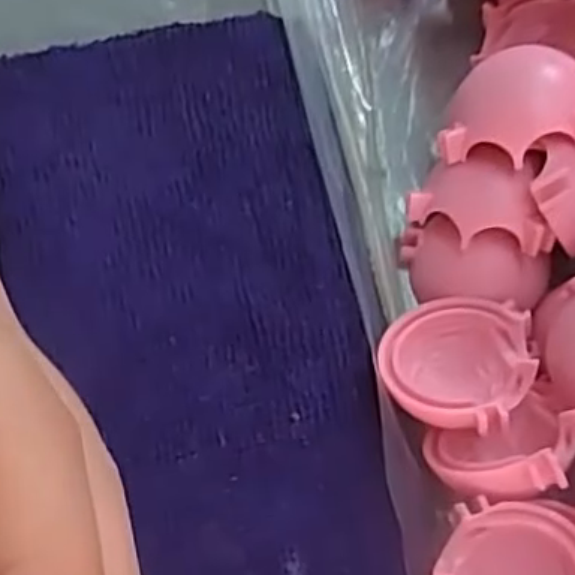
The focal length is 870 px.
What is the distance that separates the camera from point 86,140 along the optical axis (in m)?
0.195

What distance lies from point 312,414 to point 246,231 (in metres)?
0.042

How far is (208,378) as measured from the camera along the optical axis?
180 mm

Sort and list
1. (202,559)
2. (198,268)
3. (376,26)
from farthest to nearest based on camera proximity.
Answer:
(376,26) → (198,268) → (202,559)

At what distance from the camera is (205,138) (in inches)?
7.71

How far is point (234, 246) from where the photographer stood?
189 mm

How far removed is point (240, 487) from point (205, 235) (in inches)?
2.16

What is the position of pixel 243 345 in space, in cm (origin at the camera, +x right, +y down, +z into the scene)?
(-0.9, 1.2, 18.1)

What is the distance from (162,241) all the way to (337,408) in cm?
5.2

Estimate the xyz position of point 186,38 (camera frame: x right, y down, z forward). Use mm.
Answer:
(-23, -55, 204)

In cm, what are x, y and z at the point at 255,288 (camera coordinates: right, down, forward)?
(-0.7, 0.0, 18.5)

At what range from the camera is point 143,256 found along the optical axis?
18.7 centimetres

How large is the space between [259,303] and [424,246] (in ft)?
0.121

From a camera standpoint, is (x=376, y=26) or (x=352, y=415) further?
(x=376, y=26)

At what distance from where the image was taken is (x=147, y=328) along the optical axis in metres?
0.182

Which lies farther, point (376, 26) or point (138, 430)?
point (376, 26)

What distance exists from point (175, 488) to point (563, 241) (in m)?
0.091

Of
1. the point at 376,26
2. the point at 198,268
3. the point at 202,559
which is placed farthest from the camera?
the point at 376,26

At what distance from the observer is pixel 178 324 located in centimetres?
18.3

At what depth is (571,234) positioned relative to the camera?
0.576ft

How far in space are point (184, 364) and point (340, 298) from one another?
3.5cm

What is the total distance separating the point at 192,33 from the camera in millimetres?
203

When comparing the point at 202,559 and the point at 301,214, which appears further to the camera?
the point at 301,214
